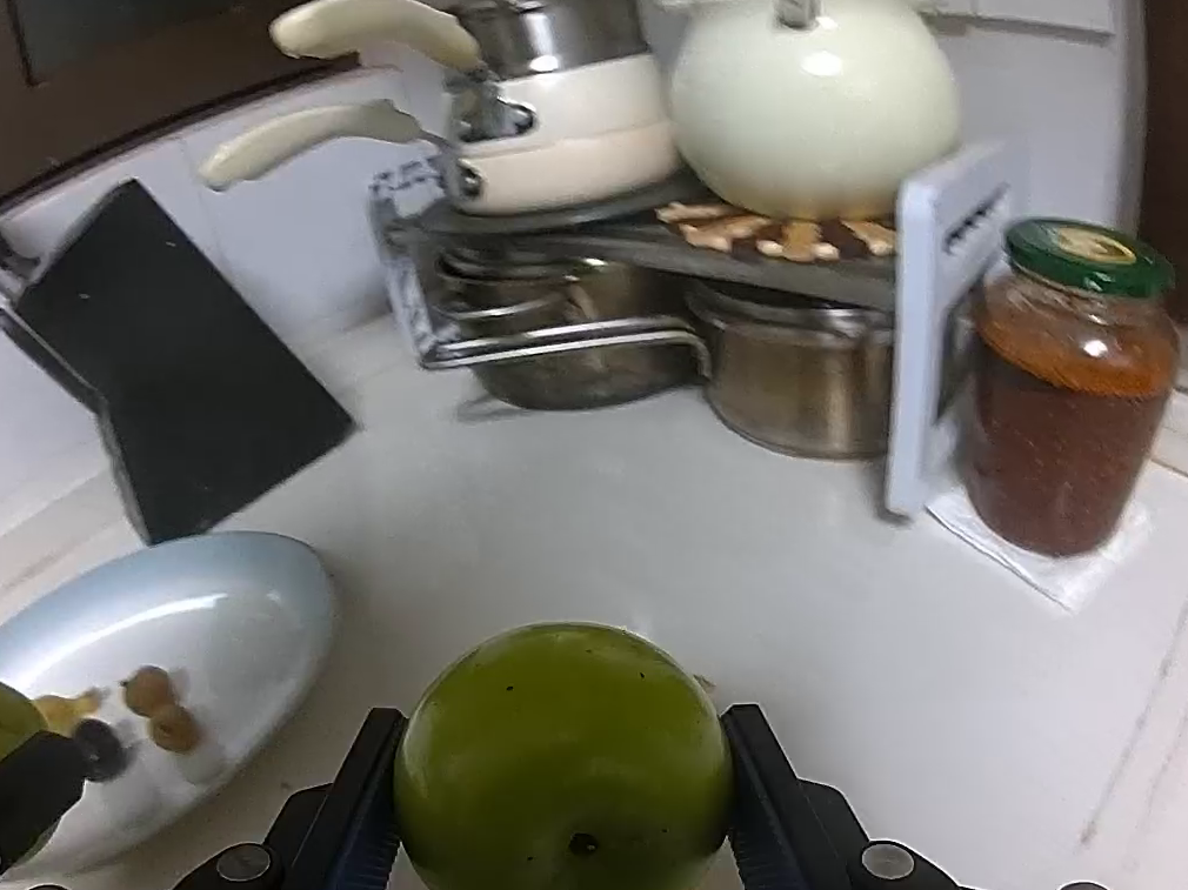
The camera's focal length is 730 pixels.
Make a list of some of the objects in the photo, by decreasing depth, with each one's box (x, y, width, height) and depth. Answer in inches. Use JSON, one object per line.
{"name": "stainless steel pot", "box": [422, 247, 285, 163], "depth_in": 16.5}
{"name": "stainless steel pot", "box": [686, 281, 208, 179], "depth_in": 14.1}
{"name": "wooden trivet", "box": [655, 202, 241, 61], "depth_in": 13.1}
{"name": "small brown fruit", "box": [122, 665, 56, 55], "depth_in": 12.0}
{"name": "small brown fruit", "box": [148, 703, 54, 49], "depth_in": 11.2}
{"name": "white napkin", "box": [928, 484, 222, 127], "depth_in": 11.0}
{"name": "kitchen rack", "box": [372, 141, 651, 376], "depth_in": 9.6}
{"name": "glass jar with green lid", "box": [967, 220, 212, 336], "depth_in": 9.2}

